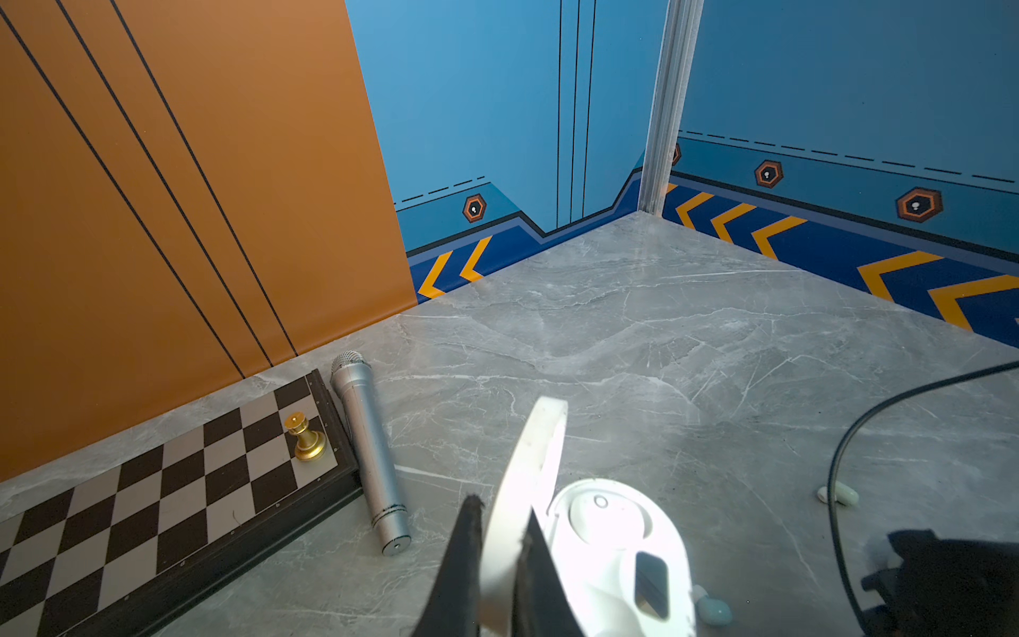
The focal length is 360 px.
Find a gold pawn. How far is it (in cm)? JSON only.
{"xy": [309, 439], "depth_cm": 34.0}
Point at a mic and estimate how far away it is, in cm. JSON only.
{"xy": [352, 372], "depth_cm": 42.4}
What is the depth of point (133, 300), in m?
0.414
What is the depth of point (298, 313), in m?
0.525
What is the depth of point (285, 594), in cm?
29.5
